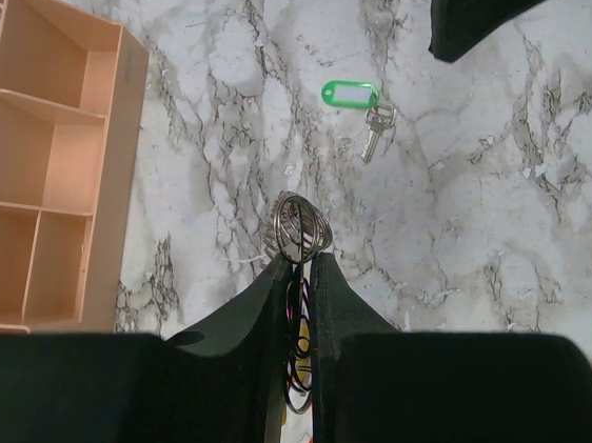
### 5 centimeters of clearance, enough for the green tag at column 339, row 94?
yep

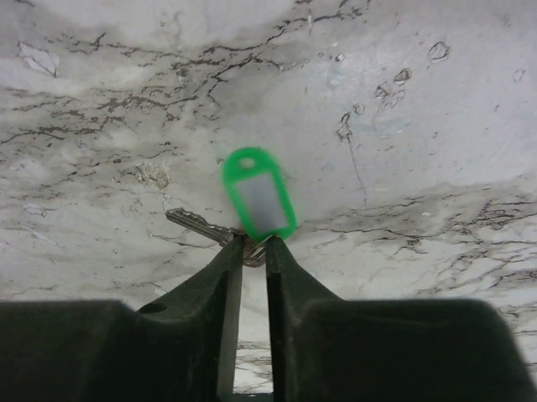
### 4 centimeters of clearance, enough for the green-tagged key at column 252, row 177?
yep

